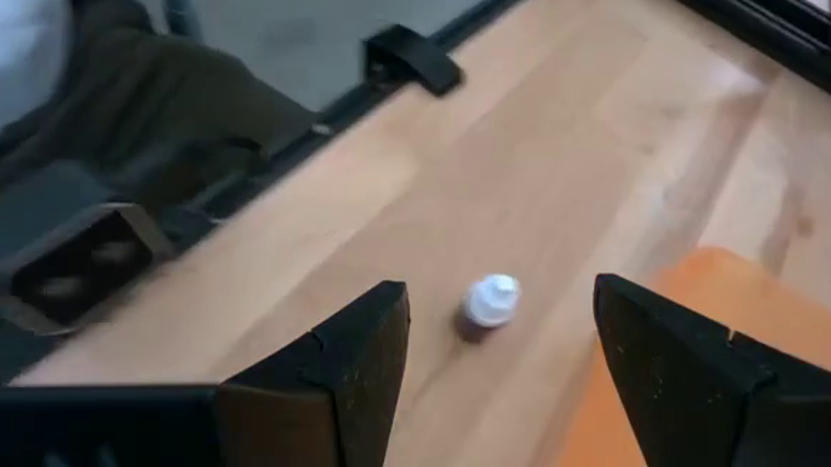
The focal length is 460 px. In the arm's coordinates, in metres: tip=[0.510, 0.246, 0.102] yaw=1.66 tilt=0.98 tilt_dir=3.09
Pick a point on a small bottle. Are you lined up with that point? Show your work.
Small bottle: pixel (490, 303)
Where the gripper would land if lowered straight down: (439, 386)
Gap right in the picture ≈ 0.011 m
Gap up in the picture ≈ 0.020 m
Picture right, in the arm's axes = (cos(yaw), sin(yaw)) = (cos(1.66), sin(1.66)) = (-0.089, 0.996)
Picture up, in the arm's axes = (-sin(yaw), cos(yaw)) = (-0.996, -0.089)
Move = gap right · picture right + gap up · picture up = 0.011 · (-0.089, 0.996) + 0.020 · (-0.996, -0.089) = (-0.021, 0.009) m
New position = tip + move = (0.510, 0.246) + (-0.021, 0.009) = (0.489, 0.255) m
Length of the move = √((-0.021)² + 0.009²) = 0.023 m
Lined up (within 0.02 m)? 0.023 ≥ 0.02, so no
